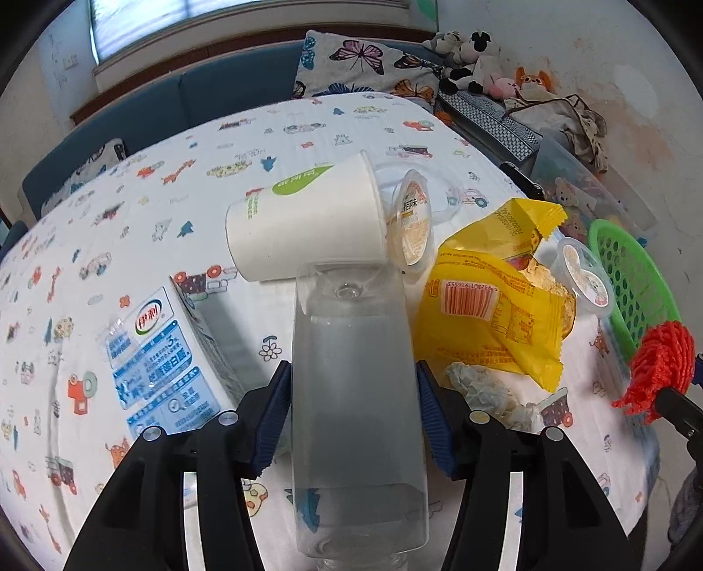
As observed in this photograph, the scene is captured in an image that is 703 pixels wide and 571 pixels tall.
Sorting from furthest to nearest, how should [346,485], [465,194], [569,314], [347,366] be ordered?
[465,194] > [569,314] > [347,366] > [346,485]

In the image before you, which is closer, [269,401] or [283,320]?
[269,401]

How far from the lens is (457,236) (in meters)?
0.151

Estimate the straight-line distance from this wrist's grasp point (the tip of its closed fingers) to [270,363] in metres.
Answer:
0.047

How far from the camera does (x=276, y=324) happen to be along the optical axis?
15.7cm

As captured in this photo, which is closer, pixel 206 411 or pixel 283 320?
pixel 206 411

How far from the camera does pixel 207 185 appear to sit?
8.99 inches

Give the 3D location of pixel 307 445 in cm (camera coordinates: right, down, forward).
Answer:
(-1.6, 5.4, 8.8)

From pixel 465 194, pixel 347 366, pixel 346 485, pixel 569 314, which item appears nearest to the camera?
pixel 346 485

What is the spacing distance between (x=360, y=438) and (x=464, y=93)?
4.159ft

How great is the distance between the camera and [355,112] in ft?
1.054

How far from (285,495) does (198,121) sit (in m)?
1.194

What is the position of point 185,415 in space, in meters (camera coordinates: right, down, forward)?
(-0.069, 0.049, 0.090)

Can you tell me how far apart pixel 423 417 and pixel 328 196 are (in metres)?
0.106

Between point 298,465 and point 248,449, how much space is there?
0.093 feet

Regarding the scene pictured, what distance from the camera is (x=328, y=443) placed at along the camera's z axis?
0.088 meters

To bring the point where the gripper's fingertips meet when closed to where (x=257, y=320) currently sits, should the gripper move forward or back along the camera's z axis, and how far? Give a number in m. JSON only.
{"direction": "forward", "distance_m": 0.028}

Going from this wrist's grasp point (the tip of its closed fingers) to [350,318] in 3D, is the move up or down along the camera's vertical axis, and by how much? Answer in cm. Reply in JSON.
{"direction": "up", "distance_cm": 2.7}

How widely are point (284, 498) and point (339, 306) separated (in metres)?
0.103

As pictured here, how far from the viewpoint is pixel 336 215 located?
0.407ft

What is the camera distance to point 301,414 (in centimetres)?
9.4

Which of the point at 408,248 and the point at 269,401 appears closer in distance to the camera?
the point at 269,401

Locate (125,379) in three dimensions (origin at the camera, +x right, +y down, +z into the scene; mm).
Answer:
(-111, 40, 95)

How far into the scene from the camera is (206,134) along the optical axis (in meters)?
0.296

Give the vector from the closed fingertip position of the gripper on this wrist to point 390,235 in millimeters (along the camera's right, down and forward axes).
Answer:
(20, -67, 2)

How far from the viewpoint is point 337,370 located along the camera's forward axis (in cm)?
10.0

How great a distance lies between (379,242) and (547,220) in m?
0.091
